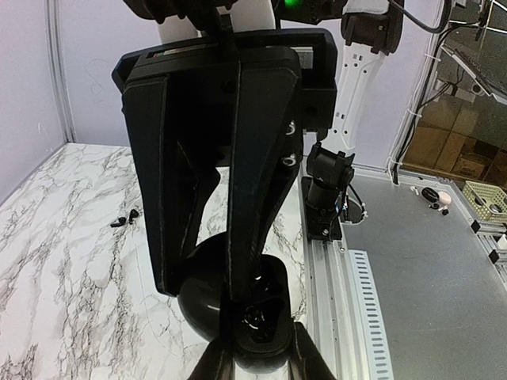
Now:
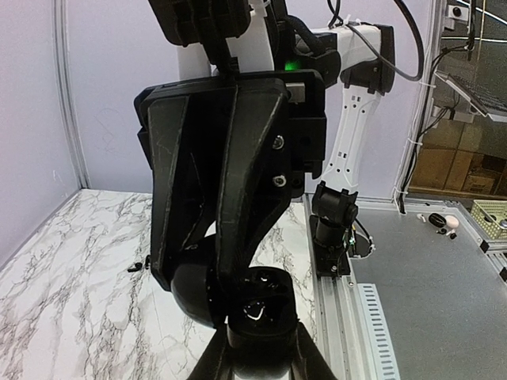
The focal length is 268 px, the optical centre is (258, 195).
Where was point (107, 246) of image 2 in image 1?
[90, 200]
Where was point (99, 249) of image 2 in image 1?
[82, 204]
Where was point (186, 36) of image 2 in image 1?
moved
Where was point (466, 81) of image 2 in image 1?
[473, 60]
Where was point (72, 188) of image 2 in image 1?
[57, 142]
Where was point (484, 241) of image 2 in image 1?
[475, 221]
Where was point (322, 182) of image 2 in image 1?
[318, 142]
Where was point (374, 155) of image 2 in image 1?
[371, 122]
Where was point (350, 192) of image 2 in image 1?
[347, 155]
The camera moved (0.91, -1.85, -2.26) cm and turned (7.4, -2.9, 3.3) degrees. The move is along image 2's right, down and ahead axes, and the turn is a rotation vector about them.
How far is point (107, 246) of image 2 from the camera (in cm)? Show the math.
Same point in image 1: (90, 200)
Lens distortion: too large to triangulate
Estimated depth ≈ 52.9 cm
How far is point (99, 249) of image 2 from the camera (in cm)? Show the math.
Same point in image 1: (82, 204)
Lens distortion: too large to triangulate
Estimated depth ≈ 51.8 cm
